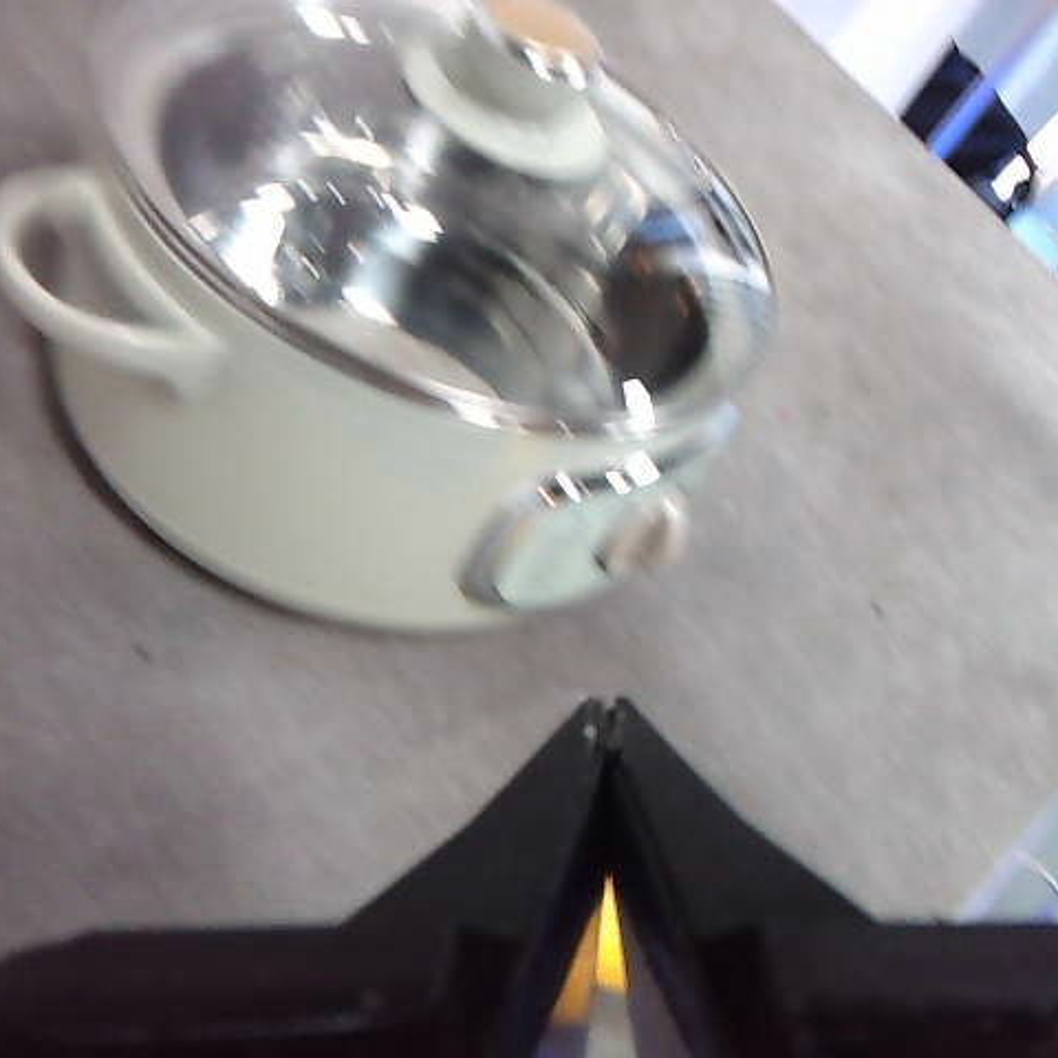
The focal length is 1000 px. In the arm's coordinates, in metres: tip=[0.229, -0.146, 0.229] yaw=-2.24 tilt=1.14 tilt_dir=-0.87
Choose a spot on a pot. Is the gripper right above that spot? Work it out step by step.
Pot: pixel (303, 474)
Where the gripper would land: below the image
Error right in the image ≈ -0.045 m
Error up in the image ≈ 0.148 m
Image right, in the arm's axes = (cos(yaw), sin(yaw)) = (cos(-2.24), sin(-2.24)) = (-0.620, -0.784)
Image up, in the arm's axes = (-sin(yaw), cos(yaw)) = (0.784, -0.620)
Move = error right * image right + error up * image up = -0.045 * (-0.620, -0.784) + 0.148 * (0.784, -0.620) = (0.144, -0.056) m
Target = tip + move = (0.229, -0.146) + (0.144, -0.056) = (0.373, -0.202) m
Length of the move = sqrt(0.144^2 + (-0.056)^2) = 0.155 m
Lined up (within 0.02 m)? 0.155 >= 0.02, so no
